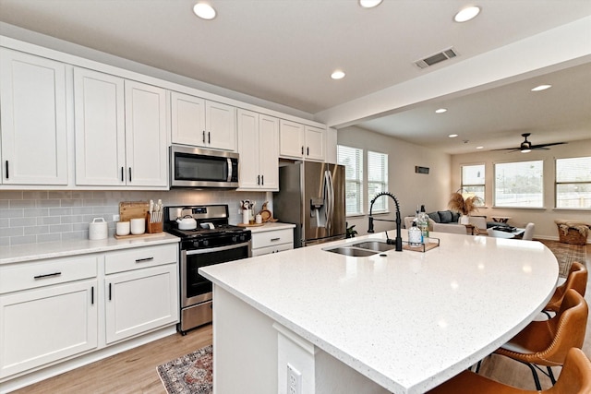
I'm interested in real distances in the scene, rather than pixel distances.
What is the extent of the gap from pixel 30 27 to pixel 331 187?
3323mm

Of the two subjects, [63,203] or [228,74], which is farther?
[228,74]

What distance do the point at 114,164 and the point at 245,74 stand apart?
5.30ft

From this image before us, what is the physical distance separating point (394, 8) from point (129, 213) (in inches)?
115

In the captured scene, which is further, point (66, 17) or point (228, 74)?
point (228, 74)

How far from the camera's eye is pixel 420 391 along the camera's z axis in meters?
0.60

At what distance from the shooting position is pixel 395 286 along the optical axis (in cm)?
122

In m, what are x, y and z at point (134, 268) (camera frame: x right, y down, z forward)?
(-1.35, 0.60, 2.24)

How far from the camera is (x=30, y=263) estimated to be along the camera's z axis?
182cm

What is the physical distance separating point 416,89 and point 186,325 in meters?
3.47

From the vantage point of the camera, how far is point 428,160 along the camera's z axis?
786 cm

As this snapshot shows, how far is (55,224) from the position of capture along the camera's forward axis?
2.33 metres

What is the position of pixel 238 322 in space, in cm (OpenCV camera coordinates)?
(-28, 63, 134)

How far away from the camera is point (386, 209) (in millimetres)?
6207

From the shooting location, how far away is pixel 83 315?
201cm

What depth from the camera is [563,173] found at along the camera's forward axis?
7.32 m

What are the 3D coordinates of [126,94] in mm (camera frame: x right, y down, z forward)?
(-1510, -918, 2402)

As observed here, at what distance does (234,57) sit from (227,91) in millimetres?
826

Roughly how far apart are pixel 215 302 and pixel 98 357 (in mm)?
1447

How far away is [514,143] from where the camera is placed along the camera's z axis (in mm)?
7285

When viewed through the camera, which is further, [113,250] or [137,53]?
[137,53]

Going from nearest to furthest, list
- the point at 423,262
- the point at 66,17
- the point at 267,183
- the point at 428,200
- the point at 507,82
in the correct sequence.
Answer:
the point at 423,262
the point at 66,17
the point at 507,82
the point at 267,183
the point at 428,200

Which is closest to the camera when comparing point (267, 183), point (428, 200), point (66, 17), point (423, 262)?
point (423, 262)
